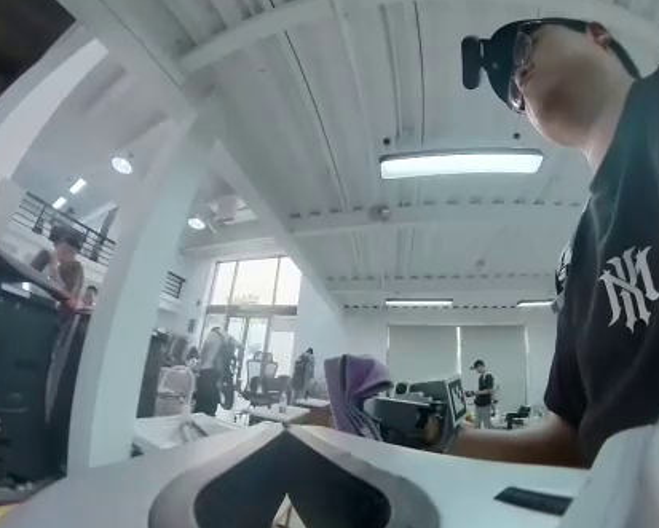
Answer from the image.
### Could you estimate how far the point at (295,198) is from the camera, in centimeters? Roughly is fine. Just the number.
239

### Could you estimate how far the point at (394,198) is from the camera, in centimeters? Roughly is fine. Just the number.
234

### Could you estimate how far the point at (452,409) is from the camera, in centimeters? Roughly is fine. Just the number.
26

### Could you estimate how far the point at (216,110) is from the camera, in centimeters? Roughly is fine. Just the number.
139

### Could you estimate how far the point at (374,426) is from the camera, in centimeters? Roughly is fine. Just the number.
22

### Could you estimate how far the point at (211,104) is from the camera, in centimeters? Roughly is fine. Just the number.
135

